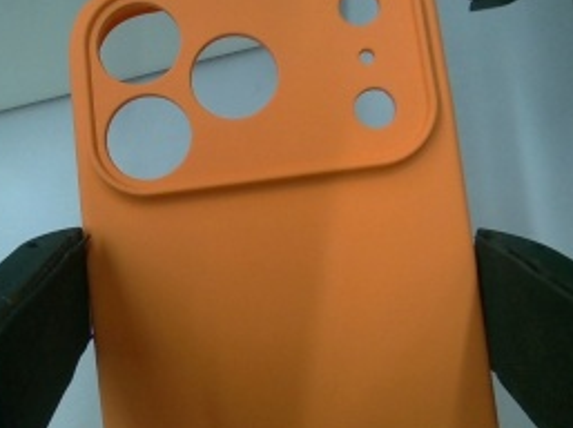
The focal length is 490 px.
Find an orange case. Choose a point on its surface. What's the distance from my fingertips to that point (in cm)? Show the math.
Where the fingertips would meet: at (266, 259), depth ≈ 11.4 cm
Orange case: at (288, 333), depth ≈ 8.4 cm
Forward = object depth − fingertip depth = 8.4 − 11.4 = -3.0 cm
Right of the fingertips ≈ 0.1 cm
Down from the fingertips ≈ 1.1 cm
Total distance = √(forward² + right² + down²) = √((-3.0)² + 0.1² + 1.1²) = 3.2 cm
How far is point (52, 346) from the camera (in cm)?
7.5
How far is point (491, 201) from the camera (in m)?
0.183
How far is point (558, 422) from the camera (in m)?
0.066
